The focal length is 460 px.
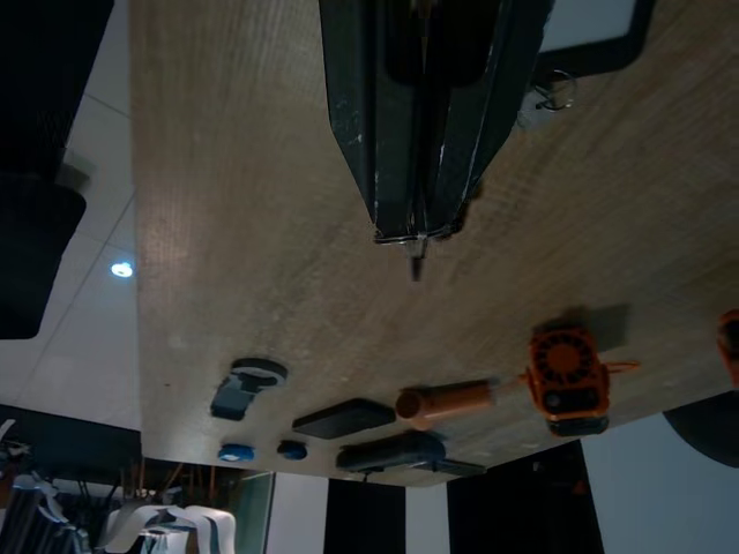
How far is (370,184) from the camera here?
3.26 inches

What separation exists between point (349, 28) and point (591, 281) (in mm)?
364

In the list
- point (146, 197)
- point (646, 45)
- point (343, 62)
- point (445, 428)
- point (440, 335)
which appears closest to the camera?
point (343, 62)

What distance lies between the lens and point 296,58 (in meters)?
0.22

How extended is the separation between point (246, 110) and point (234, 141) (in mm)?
24

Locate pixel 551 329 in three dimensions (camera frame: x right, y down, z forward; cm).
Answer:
(16.2, 4.4, 44.8)

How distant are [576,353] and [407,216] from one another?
1.240 ft

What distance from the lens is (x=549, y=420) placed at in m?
0.44

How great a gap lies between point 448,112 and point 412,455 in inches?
27.74

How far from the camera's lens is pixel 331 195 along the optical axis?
0.963ft

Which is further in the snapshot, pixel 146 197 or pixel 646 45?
pixel 146 197

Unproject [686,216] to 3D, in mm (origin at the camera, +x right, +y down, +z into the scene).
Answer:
(203, -46, 312)

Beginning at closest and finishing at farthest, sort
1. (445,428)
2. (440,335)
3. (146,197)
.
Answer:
(146,197)
(440,335)
(445,428)

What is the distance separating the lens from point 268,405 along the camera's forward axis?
64.7 centimetres

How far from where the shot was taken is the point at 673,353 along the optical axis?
1.608 feet

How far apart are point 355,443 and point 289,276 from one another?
20.03 inches

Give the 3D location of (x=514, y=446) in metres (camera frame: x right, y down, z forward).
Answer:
(0.222, 0.278, 0.786)

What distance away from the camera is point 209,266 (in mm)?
360

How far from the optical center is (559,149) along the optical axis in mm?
264

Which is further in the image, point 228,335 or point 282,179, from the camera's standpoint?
point 228,335

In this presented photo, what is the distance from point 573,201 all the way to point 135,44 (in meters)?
0.26

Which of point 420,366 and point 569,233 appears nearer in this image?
point 569,233

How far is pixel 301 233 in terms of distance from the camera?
1.073 ft
